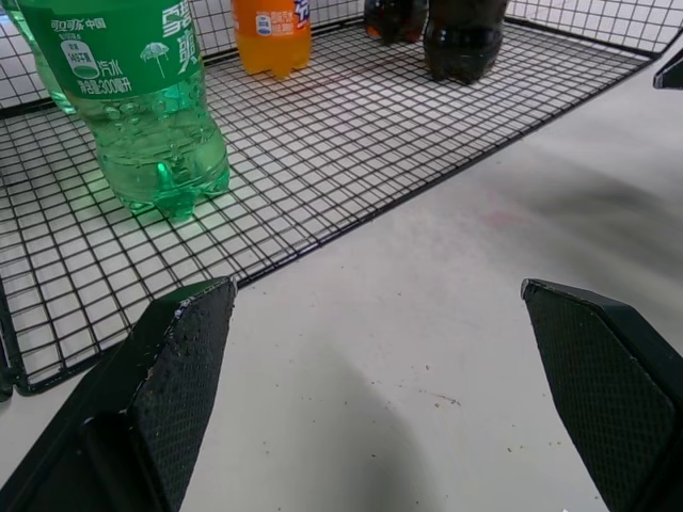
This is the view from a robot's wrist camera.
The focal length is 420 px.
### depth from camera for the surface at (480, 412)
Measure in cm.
The camera sees the surface at (480, 412) at a depth of 13.7 centimetres.

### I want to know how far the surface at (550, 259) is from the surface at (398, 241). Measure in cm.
Taking depth into account, the surface at (550, 259) and the surface at (398, 241) are 6.8 centimetres apart.

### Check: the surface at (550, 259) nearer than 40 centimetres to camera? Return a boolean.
true

